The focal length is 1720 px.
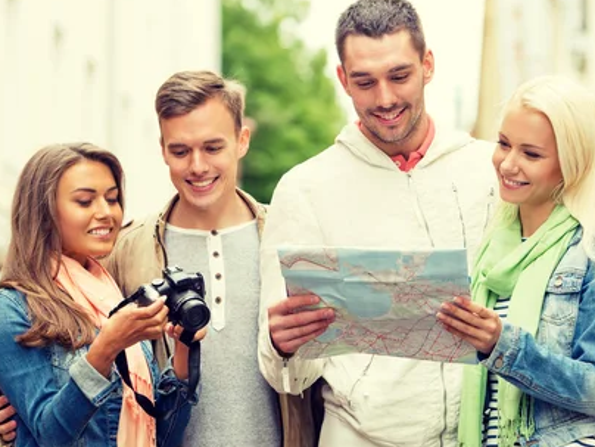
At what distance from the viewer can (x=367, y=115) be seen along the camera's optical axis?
14.9 ft

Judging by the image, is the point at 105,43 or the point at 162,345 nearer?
the point at 162,345

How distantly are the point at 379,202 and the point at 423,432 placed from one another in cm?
64

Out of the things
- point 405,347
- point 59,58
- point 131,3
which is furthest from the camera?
point 131,3

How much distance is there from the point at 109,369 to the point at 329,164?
0.95 metres

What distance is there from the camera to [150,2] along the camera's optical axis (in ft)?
110

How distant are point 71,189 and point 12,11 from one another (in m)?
16.5

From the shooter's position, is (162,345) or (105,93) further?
(105,93)

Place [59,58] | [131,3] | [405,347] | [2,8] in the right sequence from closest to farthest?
[405,347], [2,8], [59,58], [131,3]

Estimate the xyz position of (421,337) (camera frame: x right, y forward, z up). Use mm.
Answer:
(289, 3987, -264)

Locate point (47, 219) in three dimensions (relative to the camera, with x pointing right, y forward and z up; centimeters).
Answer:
(-63, 438, 1)

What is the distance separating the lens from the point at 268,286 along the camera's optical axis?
458cm

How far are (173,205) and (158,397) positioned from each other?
2.30 feet

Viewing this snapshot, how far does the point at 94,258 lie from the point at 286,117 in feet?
135

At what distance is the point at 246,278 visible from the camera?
188 inches

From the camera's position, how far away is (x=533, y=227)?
14.2 feet

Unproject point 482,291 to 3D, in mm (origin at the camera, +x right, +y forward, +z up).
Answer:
(462, 4288, -169)

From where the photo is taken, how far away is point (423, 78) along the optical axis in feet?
15.0

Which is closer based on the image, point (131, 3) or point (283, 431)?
point (283, 431)

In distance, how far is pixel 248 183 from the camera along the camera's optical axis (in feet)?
152

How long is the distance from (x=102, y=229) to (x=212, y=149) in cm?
44

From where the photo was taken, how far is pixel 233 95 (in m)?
4.74

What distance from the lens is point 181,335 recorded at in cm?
433
